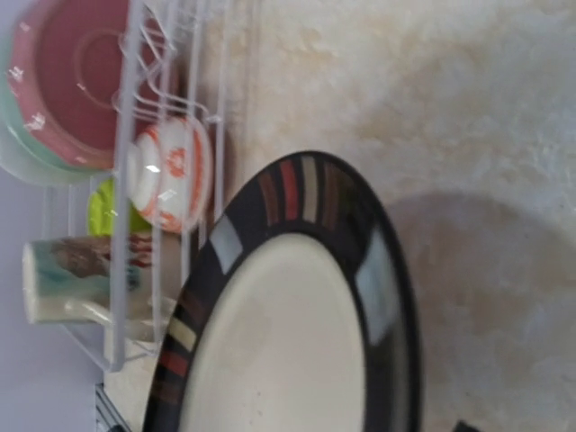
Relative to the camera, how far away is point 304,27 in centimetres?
34.1

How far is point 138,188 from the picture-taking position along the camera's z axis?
391 millimetres

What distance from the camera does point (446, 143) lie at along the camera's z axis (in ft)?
0.80

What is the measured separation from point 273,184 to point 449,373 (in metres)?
0.14

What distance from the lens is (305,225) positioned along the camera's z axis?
182 mm

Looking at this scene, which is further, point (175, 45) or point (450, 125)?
point (175, 45)

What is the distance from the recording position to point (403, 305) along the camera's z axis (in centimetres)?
11.5

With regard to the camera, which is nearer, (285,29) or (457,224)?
(457,224)

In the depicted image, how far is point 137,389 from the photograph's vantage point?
1.965 ft

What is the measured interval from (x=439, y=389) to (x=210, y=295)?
14.0cm

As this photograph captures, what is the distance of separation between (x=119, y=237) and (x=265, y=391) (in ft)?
0.57

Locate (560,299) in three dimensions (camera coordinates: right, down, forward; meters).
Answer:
(0.128, 0.038, 0.191)

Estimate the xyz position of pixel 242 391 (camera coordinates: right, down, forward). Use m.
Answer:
(-0.020, 0.085, 0.213)

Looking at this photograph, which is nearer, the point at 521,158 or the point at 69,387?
the point at 521,158

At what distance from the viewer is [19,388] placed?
2.170 feet

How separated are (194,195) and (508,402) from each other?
28.3cm

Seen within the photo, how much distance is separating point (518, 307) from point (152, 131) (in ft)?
1.07

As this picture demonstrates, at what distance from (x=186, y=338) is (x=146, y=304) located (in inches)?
4.94

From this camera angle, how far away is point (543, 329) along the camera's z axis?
0.20 m

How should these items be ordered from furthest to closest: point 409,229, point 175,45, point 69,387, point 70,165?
point 69,387, point 175,45, point 70,165, point 409,229

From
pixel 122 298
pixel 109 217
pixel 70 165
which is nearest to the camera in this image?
pixel 122 298

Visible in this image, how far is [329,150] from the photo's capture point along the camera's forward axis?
12.43 inches

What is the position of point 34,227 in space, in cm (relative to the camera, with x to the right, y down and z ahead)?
(-38.6, 1.7, 65.9)
